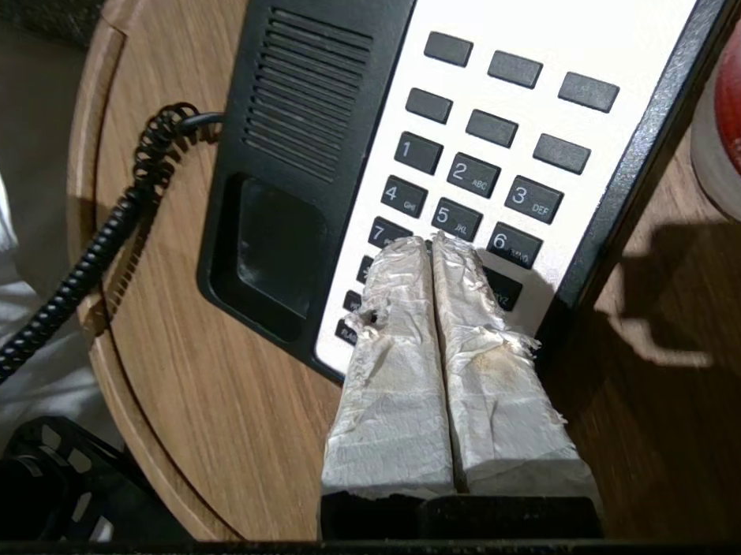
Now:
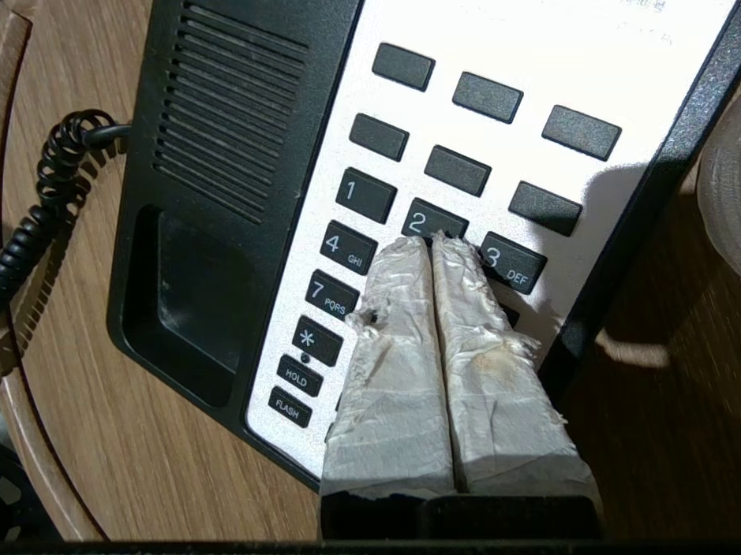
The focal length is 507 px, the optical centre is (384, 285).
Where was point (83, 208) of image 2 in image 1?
[167, 189]
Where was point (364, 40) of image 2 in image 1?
[417, 30]
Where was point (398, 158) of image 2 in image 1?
[444, 122]
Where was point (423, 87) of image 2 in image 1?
[464, 64]
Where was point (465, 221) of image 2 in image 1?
[498, 170]
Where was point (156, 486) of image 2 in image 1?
[228, 428]
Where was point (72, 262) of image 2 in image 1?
[157, 235]
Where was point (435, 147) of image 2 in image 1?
[474, 111]
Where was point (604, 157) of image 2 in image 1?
[607, 110]
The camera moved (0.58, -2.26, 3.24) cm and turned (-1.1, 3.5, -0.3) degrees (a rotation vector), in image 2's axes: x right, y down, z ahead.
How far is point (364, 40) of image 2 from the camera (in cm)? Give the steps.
Match in image 1: (417, 30)
Lens distortion: small
Without the rotation = (417, 30) rotated by (1.1, -3.5, 0.3) degrees = (388, 18)
Parallax in x = 388 - 364 = 24 px
Pixels from centre = 388 - 384 = 4 px
Depth = (focal length * move right - pixels from centre * move ahead) / parallax = (507 * 0.58 - 4 * 3.24) / 24 = (294.06 - 12.96) / 24 = 281.1 / 24 = 11.7 cm
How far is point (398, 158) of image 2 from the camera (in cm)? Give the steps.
Match in image 1: (444, 122)
Lens distortion: small
Without the rotation = (444, 122) rotated by (1.1, -3.5, 0.3) degrees = (414, 112)
Parallax in y = 112 - 158 = -46 px
Pixels from centre = 112 - 285 = -173 px
Depth = (focal length * move down - pixels from centre * move ahead) / parallax = (507 * (-2.26) - (-173) * 3.24) / (-46) = (-1145.82 - (-560.52)) / (-46) = -585.3 / (-46) = 12.7 cm
